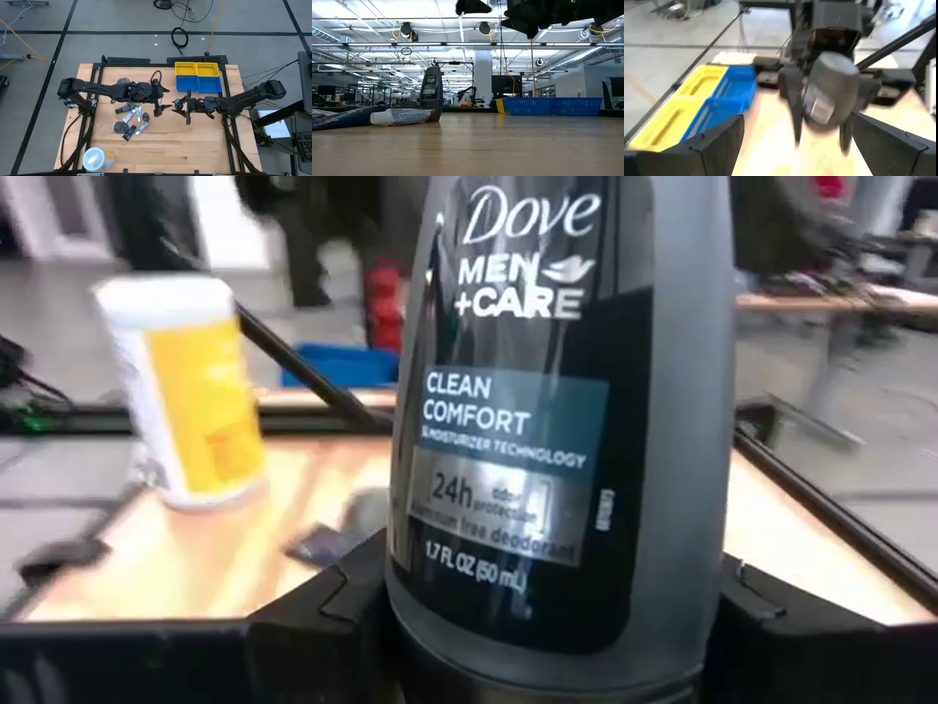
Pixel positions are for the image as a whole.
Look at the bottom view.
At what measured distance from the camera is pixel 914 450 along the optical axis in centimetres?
247.5

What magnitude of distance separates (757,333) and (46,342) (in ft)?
18.706

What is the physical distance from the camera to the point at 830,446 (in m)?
2.524

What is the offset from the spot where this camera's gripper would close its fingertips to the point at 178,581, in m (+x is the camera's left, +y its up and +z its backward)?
(0.255, -0.098, -0.283)

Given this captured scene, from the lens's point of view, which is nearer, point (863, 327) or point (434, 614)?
point (434, 614)

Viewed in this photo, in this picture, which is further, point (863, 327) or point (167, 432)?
point (863, 327)

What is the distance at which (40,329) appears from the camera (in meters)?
3.344

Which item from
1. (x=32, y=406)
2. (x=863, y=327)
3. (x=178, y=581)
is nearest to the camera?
(x=178, y=581)

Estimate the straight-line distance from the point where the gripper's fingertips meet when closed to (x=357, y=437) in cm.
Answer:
55.4

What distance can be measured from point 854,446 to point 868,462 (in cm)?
19.7

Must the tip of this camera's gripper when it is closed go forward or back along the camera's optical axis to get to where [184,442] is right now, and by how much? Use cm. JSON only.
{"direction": "forward", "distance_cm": 34.0}

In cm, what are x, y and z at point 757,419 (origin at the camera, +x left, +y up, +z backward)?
(-40.2, 3.3, -66.3)

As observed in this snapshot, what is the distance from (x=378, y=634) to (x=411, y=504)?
1.8 cm

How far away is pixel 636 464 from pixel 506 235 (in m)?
0.034

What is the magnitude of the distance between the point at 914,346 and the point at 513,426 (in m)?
5.780

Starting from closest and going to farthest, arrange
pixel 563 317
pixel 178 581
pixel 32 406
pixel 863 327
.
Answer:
pixel 563 317 < pixel 178 581 < pixel 32 406 < pixel 863 327

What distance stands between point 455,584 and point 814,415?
3480 mm

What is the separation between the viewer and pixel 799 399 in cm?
302.6

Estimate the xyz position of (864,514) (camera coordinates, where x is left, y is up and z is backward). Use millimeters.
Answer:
(-1638, -306, -1956)

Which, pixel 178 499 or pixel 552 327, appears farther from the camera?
pixel 178 499

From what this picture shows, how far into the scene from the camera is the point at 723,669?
64 millimetres

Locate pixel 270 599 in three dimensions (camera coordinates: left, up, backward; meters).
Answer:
(0.162, -0.126, -0.378)

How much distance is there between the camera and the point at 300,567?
0.410 metres

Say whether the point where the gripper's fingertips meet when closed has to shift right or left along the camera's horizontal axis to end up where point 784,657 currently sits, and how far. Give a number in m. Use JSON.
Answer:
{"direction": "right", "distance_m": 0.025}

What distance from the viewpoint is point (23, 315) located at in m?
3.625

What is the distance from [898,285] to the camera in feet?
8.552

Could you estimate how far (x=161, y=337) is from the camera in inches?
15.90
